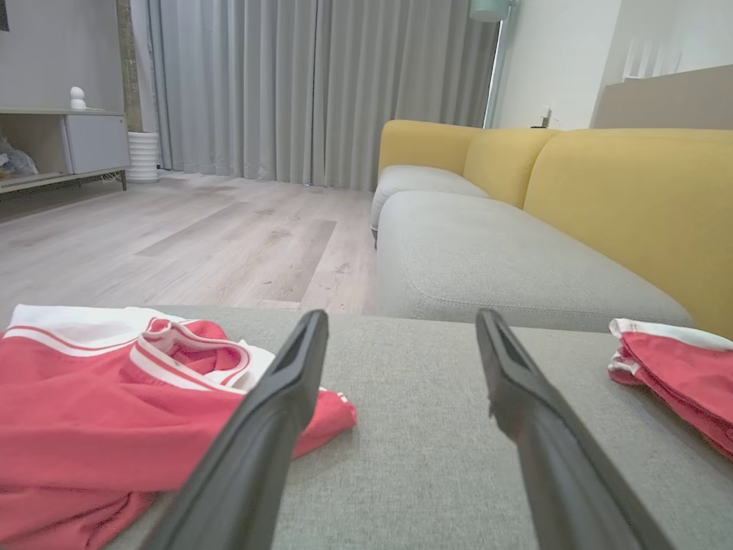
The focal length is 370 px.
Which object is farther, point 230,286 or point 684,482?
point 230,286

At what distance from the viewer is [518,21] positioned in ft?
8.95

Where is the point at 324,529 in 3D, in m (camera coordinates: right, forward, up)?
(-0.022, 0.189, -0.132)

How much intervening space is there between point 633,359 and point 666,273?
2.035ft

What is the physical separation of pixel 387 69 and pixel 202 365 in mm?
3553

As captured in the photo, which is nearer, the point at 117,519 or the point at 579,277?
the point at 117,519

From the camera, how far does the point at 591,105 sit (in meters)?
1.66

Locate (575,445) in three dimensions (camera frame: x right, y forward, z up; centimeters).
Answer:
(3.7, 6.1, -3.0)

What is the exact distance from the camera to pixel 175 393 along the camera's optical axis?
0.735 ft

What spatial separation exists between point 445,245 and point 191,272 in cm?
105.0

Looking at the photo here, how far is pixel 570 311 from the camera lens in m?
0.60

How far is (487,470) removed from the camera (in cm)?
22.4

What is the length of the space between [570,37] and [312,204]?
1884 mm

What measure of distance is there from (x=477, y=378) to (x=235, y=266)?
53.81 inches

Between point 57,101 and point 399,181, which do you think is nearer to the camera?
point 399,181

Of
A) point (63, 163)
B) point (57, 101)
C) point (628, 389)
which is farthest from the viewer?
point (57, 101)

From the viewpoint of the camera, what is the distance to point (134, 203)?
2.34 metres

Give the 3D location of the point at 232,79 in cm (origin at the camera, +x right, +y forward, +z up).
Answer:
(-114.6, 336.0, 168.6)

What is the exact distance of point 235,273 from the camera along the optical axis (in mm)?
1473

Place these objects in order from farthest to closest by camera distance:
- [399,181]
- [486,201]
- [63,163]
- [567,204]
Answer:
[63,163]
[399,181]
[486,201]
[567,204]

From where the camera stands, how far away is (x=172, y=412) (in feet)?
0.72

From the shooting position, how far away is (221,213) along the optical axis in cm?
230.4

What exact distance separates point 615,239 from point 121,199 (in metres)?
2.64
